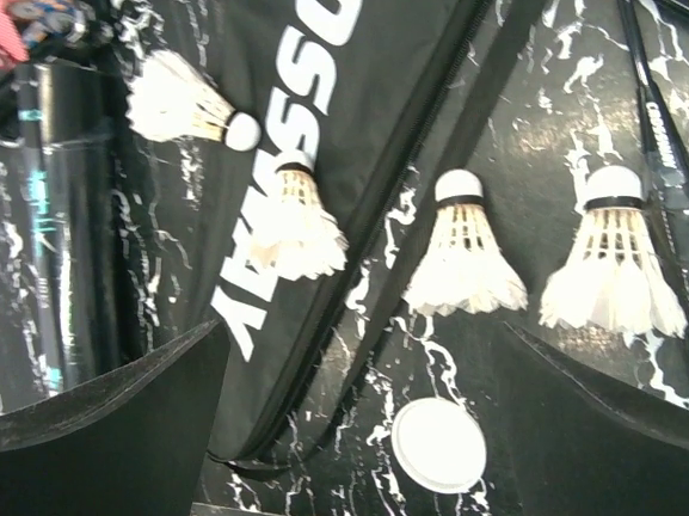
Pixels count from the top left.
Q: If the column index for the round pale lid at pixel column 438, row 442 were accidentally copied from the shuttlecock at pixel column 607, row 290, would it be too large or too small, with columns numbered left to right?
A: too large
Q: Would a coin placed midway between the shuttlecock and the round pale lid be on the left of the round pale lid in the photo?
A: no
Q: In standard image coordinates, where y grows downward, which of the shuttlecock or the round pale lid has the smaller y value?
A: the shuttlecock
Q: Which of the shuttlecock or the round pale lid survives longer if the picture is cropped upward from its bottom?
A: the shuttlecock
